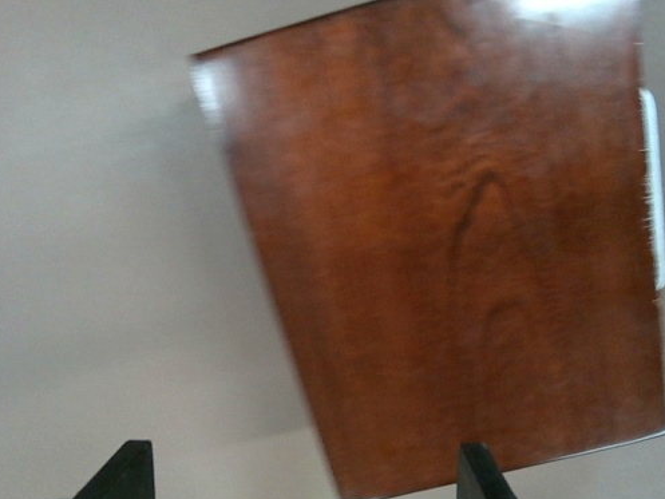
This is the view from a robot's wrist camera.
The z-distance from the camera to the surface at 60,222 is 558mm.
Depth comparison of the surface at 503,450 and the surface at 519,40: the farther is the surface at 503,450.
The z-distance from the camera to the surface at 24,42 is 509mm.
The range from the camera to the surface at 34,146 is 536mm.
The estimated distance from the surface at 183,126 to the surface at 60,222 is 173mm.
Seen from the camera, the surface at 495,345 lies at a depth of 359mm.
